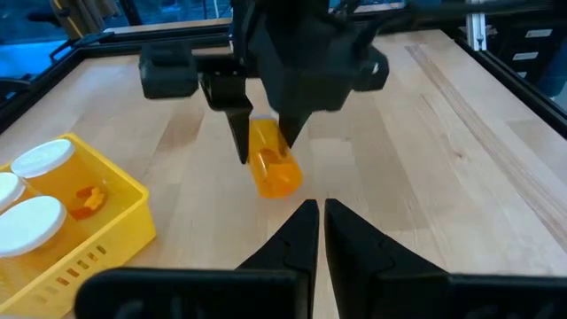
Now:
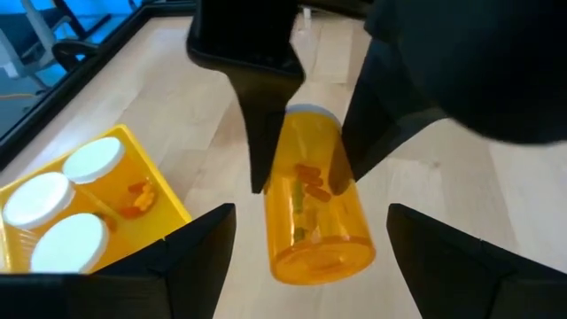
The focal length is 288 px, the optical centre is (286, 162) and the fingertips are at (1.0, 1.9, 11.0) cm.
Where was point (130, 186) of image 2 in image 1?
[79, 191]
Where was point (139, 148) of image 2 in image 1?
[90, 149]
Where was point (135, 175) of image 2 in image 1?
[84, 179]
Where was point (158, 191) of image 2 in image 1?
[108, 191]
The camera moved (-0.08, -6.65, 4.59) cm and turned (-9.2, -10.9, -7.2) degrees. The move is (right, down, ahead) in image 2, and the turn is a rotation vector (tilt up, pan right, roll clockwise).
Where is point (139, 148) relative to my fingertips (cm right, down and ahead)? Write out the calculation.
In image 1: (90, 149)
Lens distortion: small
Corrected for the turn = (90, 149) rotated by (9.2, 10.9, 7.2) degrees = (164, 86)
Disparity in y = 86 - 148 = -62 px
Pixels from centre = 86 - 162 = -76 px
Depth = (focal length · move down - pixels from centre · move ahead) / disparity = (288 · (-6.65) - (-76) · 4.59) / (-62) = (-1915.2 - (-348.84)) / (-62) = -1566.36 / (-62) = 25.3 cm
Right of the camera = (x - centre x) · depth / focal length = (139 - 286) · 25.3 / 288 = -12.9 cm
Down from the camera = (y - centre y) · depth / focal length = (148 - 162) · 25.3 / 288 = -1.2 cm
From the fingertips = (right, down, depth) - fingertips = (-12.9, -1.2, 25.3) - (1.0, 1.9, 11.0) = (-13.9, -3.1, 14.3) cm
Between the fingers? no
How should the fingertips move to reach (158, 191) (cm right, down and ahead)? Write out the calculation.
In image 1: (108, 191)
Lens distortion: small
Corrected for the turn = (108, 191) rotated by (9.2, 10.9, 7.2) degrees = (177, 127)
Disparity in y = 127 - 191 = -64 px
Pixels from centre = 127 - 162 = -35 px
Depth = (focal length · move down - pixels from centre · move ahead) / disparity = (288 · (-6.65) - (-35) · 4.59) / (-64) = (-1915.2 - (-160.65)) / (-64) = -1754.55 / (-64) = 27.4 cm
Right of the camera = (x - centre x) · depth / focal length = (158 - 286) · 27.4 / 288 = -12.2 cm
Down from the camera = (y - centre y) · depth / focal length = (191 - 162) · 27.4 / 288 = 2.8 cm
From the fingertips = (right, down, depth) - fingertips = (-12.2, 2.8, 27.4) - (1.0, 1.9, 11.0) = (-13.2, 0.9, 16.4) cm
Between the fingers? no
